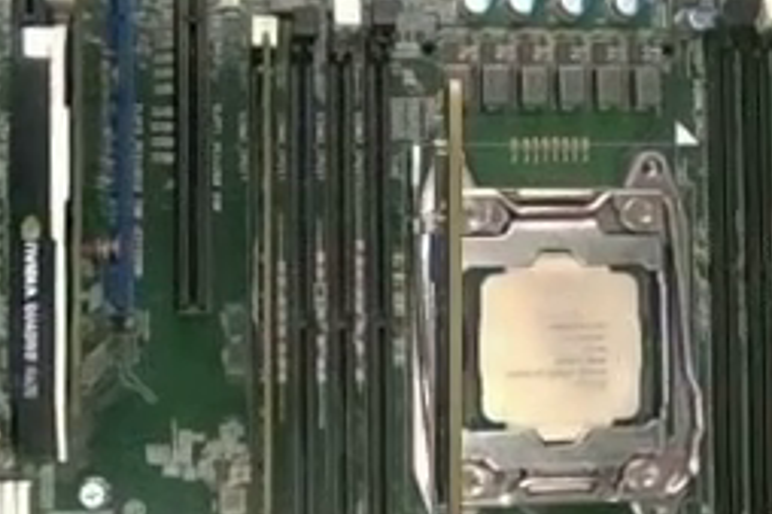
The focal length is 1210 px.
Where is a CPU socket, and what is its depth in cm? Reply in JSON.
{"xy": [572, 357], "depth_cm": 31.7}
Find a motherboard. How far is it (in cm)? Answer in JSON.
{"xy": [86, 123], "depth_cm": 25.1}
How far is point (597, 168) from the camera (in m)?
0.327
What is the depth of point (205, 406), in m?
0.313
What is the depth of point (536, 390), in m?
0.315
